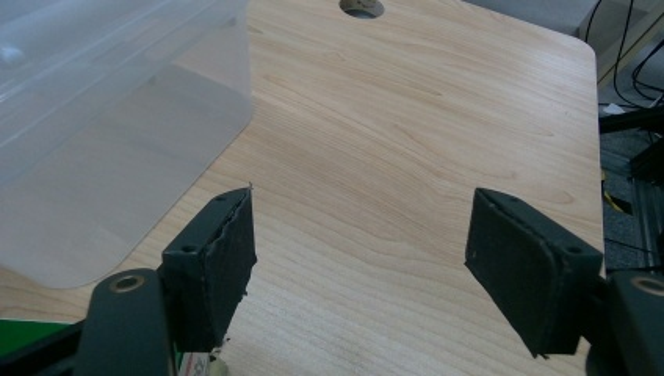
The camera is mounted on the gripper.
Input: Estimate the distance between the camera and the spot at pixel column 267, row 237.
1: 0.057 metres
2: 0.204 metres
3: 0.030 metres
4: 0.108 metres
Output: 2
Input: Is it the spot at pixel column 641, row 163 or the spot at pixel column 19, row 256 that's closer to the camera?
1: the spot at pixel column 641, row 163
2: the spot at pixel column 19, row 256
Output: 2
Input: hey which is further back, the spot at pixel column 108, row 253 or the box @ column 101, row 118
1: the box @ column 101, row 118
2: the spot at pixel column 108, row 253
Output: 2
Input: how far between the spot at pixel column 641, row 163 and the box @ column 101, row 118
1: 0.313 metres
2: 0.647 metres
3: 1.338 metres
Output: 3
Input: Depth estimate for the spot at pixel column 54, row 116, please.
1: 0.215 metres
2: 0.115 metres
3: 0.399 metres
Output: 2
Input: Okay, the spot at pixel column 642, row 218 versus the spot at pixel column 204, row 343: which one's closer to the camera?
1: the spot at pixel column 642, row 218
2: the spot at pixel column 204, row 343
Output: 2
